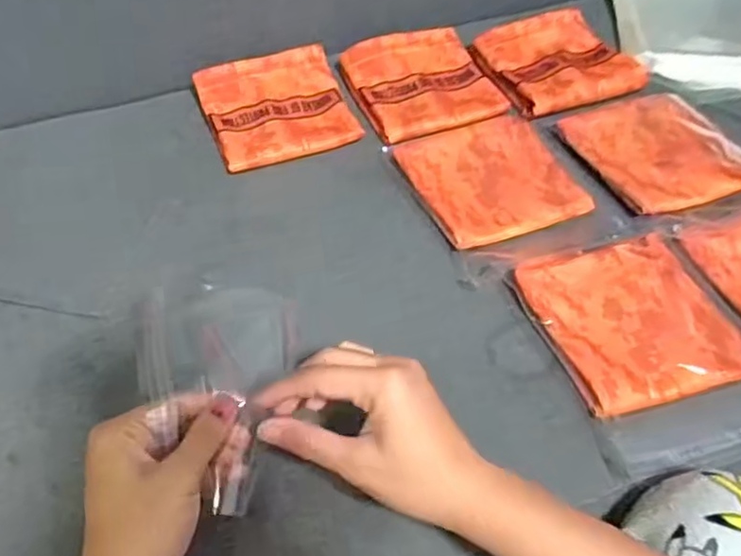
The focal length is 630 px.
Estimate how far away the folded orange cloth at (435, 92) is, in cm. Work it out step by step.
Opposite edges: (339, 59), (510, 107)
Physical size ≈ 16.6 cm
Size in the image = √((510 − 339)² + (107 − 59)²) = 178 px
Depth = focal length × physical size / size in the image = 630 × 16.6 / 178 = 58.8 cm
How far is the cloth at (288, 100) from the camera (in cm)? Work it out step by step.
Opposite edges: (208, 124), (341, 89)
Physical size ≈ 12.3 cm
Size in the image = √((341 − 208)² + (124 − 89)²) = 138 px
Depth = focal length × physical size / size in the image = 630 × 12.3 / 138 = 56.2 cm
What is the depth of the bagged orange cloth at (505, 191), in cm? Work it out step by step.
Opposite edges: (391, 148), (594, 209)
Physical size ≈ 17.4 cm
Size in the image = √((594 − 391)² + (209 − 148)²) = 212 px
Depth = focal length × physical size / size in the image = 630 × 17.4 / 212 = 51.7 cm
